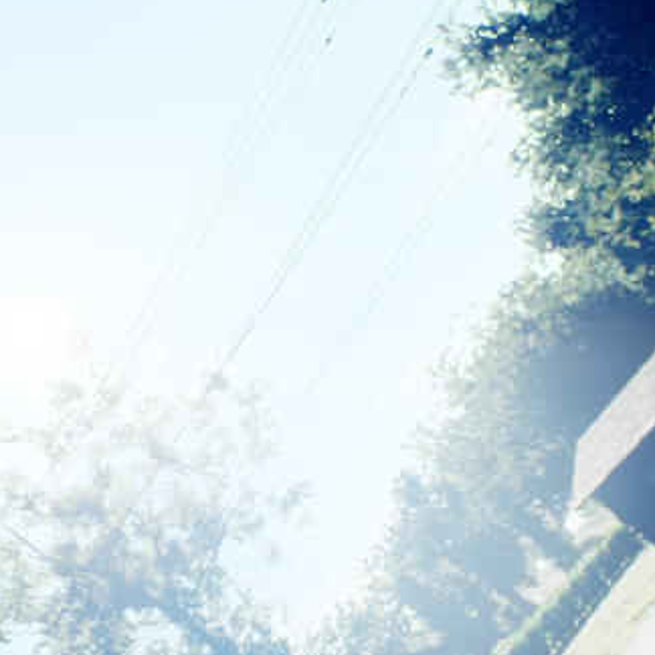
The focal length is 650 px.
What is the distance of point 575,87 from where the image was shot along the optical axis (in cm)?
4667

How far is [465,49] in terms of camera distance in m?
51.4

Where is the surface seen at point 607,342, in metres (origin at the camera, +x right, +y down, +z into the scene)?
(21.34, 1.92, 52.78)

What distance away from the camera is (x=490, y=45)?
49458 millimetres

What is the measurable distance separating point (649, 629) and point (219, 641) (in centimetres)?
1798

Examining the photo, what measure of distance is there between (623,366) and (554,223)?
27.9 meters

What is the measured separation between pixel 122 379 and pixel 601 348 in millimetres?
40585

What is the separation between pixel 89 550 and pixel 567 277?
39.4 metres

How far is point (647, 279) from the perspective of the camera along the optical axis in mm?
62048

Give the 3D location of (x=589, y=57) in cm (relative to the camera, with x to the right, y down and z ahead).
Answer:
(1576, -1577, 4527)

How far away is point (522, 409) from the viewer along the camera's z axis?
55796 mm

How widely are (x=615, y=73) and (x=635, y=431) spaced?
88.8ft

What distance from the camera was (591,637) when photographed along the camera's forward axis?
3104 centimetres

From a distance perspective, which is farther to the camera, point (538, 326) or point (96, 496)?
point (538, 326)

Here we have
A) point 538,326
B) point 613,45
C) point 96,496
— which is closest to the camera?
point 96,496

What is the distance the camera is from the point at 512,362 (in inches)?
1963

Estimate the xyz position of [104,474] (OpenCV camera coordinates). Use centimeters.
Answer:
(-889, 593, 2426)

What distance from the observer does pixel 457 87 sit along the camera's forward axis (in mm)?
54150

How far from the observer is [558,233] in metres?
72.6

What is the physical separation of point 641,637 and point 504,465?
114 ft

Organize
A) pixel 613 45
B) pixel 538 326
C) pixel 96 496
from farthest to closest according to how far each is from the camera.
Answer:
pixel 538 326
pixel 613 45
pixel 96 496

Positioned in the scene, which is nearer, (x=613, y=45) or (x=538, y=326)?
(x=613, y=45)
